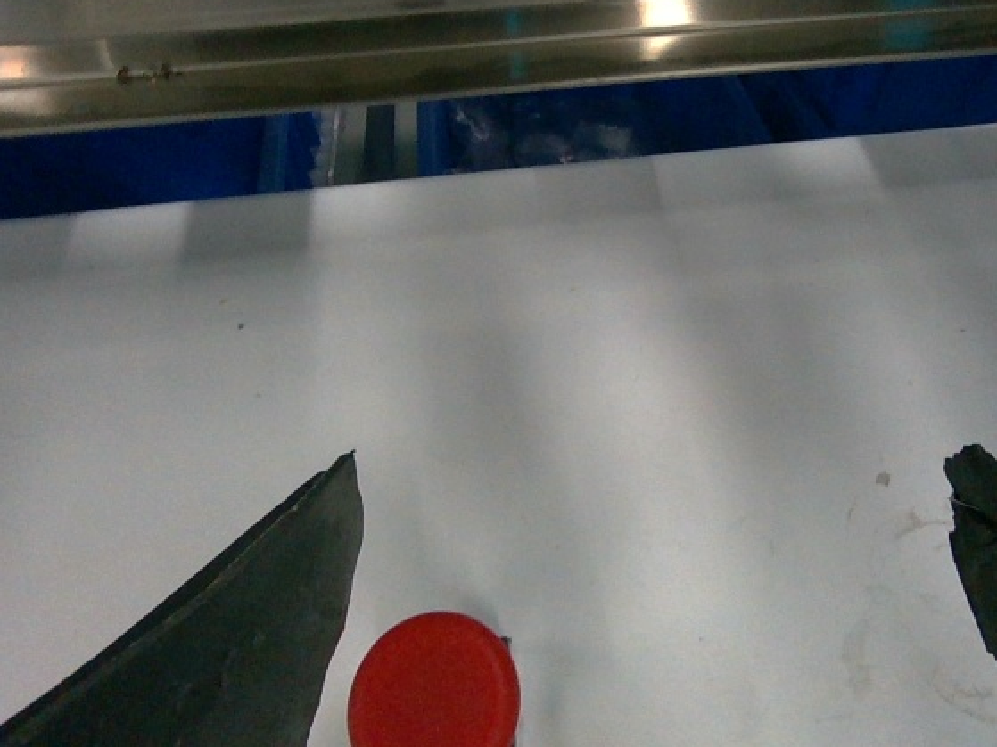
Compared with the fingertips, the red button near x=434, y=680 sits off to the side by 0.04 meters left.
According to the wrist camera, the red button near x=434, y=680 sits relative to the claw's center line at 0.07 meters down.
Depth-wise, along the approach, the red button near x=434, y=680 lies in front of the fingers by 0.02 meters.
